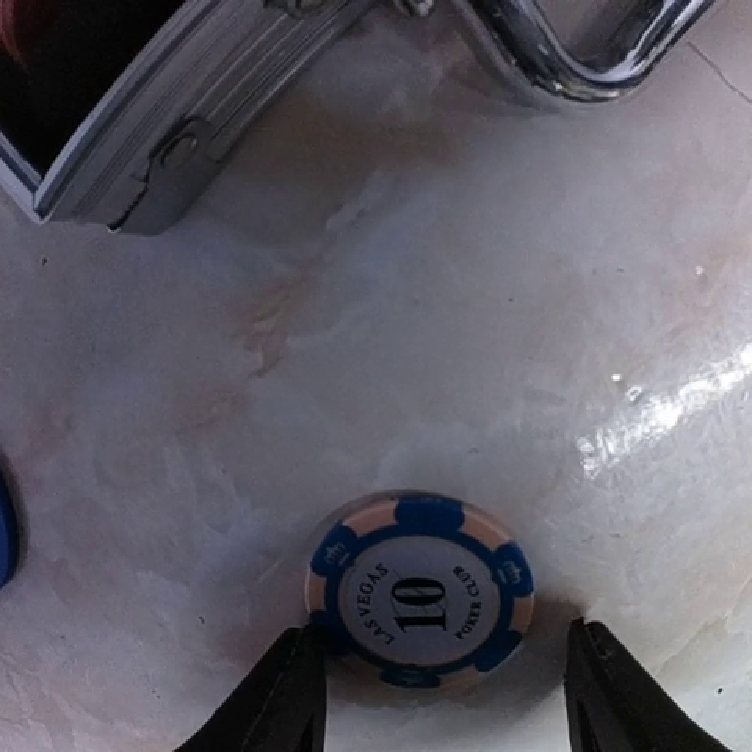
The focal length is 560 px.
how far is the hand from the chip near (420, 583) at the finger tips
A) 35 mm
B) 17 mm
B) 17 mm
